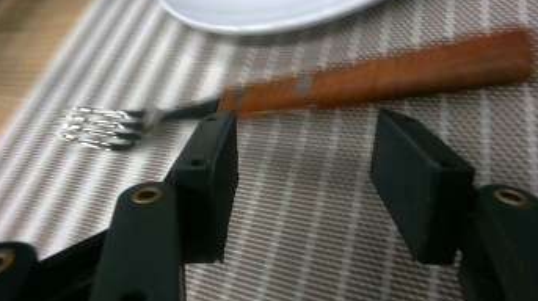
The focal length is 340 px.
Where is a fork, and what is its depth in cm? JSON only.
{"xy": [286, 94], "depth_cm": 13.2}
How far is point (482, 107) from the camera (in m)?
0.118
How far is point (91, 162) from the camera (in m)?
0.173
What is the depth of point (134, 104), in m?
0.185
